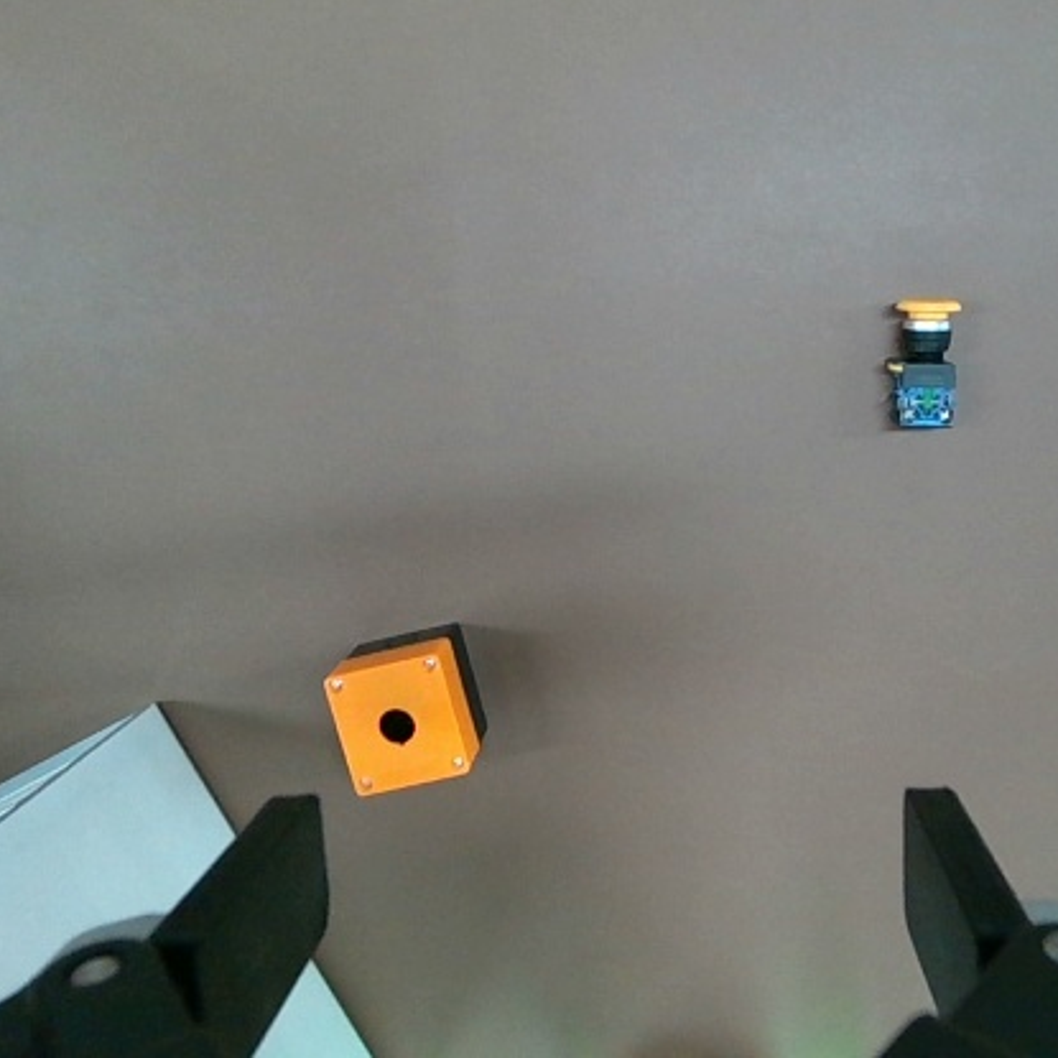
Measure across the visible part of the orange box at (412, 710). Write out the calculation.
Actual size ~ 8.6 cm
Opposite edges: (336, 729), (477, 694)
Apparent size = sqrt((477 - 336)**2 + (729 - 694)**2) = 145 px
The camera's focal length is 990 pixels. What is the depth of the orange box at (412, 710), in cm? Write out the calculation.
Distance from the camera = focal length * actual size / apparent size = 990 * 8.6 / 145 = 58.7 cm
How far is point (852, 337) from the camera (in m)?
0.622
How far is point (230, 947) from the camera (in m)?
0.119
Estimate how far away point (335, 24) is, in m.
0.594
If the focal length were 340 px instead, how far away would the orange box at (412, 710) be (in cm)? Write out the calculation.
Distance from the camera = focal length * actual size / apparent size = 340 * 8.6 / 145 = 20.2 cm
